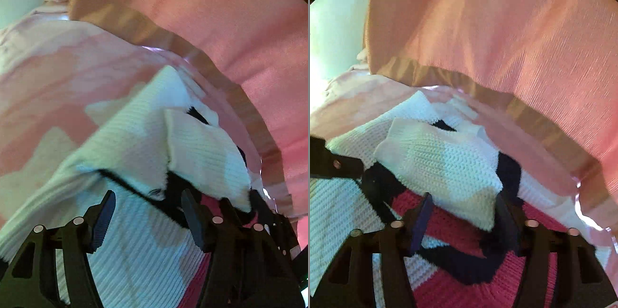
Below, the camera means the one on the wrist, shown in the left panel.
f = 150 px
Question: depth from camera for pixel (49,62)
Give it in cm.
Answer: 13.7

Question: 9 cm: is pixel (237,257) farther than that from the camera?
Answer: no

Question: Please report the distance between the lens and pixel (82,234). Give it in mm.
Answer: 64

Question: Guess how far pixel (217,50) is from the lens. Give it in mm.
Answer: 220

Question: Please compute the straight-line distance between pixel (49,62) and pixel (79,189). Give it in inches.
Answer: 7.2

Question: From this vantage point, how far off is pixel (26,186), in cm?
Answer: 9.2

